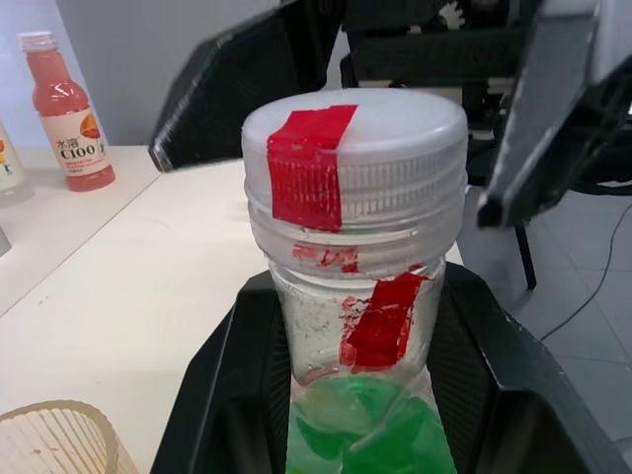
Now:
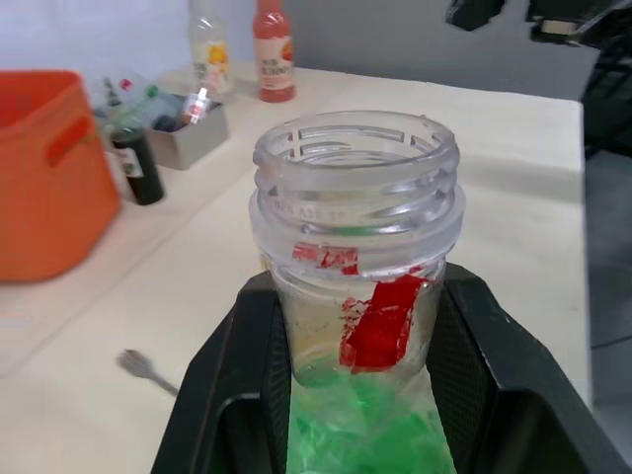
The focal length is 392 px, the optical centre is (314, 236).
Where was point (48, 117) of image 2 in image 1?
out of view
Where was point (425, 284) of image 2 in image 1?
on the gripper
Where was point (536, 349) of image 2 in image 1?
on the gripper
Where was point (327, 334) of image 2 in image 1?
moved
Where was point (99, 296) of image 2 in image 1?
out of view
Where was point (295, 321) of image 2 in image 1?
moved
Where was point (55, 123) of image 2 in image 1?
out of view
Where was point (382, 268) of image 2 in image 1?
moved
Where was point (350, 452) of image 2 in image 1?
moved
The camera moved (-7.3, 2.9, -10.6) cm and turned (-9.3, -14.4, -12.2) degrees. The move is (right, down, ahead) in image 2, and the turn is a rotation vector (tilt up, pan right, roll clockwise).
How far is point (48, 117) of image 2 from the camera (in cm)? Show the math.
In image 1: out of view, so can't triangulate
Estimated depth ≈ 32.9 cm
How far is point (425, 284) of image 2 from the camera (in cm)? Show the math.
In image 1: it moves with the camera, so can't triangulate
Estimated depth ≈ 6.6 cm
